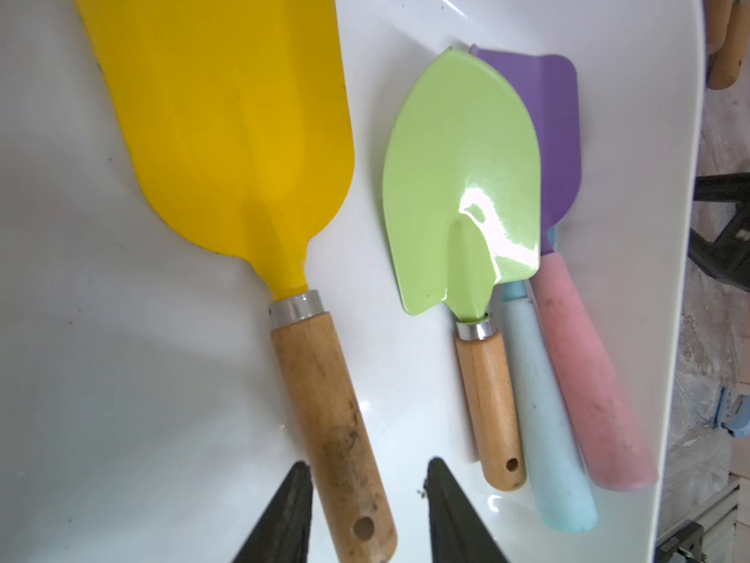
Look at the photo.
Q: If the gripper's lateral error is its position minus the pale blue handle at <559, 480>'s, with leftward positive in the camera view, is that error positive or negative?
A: positive
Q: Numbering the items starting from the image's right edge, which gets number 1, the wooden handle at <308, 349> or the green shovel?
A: the green shovel
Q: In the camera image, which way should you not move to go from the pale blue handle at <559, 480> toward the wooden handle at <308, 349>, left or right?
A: right
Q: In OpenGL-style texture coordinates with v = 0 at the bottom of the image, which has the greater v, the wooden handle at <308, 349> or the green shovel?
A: the green shovel
